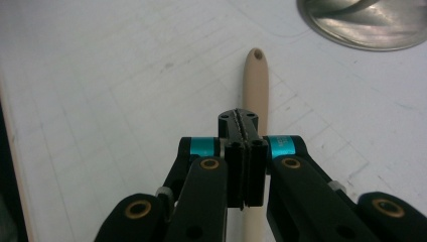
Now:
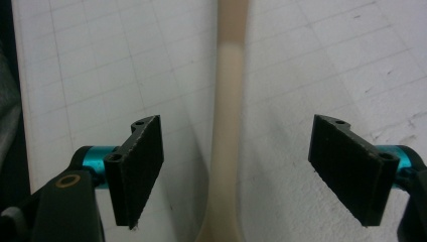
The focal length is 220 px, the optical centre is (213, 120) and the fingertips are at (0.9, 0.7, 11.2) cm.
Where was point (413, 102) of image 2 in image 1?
[346, 165]
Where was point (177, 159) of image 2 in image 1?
out of view
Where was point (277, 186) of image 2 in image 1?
out of view
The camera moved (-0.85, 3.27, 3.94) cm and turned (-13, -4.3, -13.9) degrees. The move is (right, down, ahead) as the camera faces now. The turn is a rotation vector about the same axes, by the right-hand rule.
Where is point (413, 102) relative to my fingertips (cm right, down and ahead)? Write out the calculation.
Same point in image 1: (346, 165)
Lens distortion: small
Corrected for the turn = (346, 165) rotated by (13, 4.3, 13.9) degrees = (355, 149)
Shift in x = 355 - 413 = -58 px
Pixels from centre = 355 - 213 = 142 px
Depth = (focal length * move right - pixels from centre * move ahead) / shift = (220 * (-0.85) - 142 * 3.94) / (-58) = (-187 - 559.48) / (-58) = -746.48 / (-58) = 12.9 cm
Right of the camera ≈ 11.9 cm
Down from the camera ≈ -1.1 cm
Offset = (right, down, depth) - fingertips = (11.9, -1.1, 12.9) - (0.9, 0.7, 11.2) = (11.0, -1.8, 1.7) cm
Between the fingers? no
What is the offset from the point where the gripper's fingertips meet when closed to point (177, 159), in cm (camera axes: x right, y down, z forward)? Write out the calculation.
Same point in image 1: out of view, so can't triangulate
Estimated depth ≈ 12.5 cm
Right of the camera = (x - centre x) * depth / focal length = (177 - 213) * 12.5 / 220 = -2.0 cm
Down from the camera = (y - centre y) * depth / focal length = (159 - 120) * 12.5 / 220 = 2.2 cm
Offset = (right, down, depth) - fingertips = (-2.0, 2.2, 12.5) - (0.9, 0.7, 11.2) = (-2.9, 1.5, 1.3) cm
Between the fingers? no
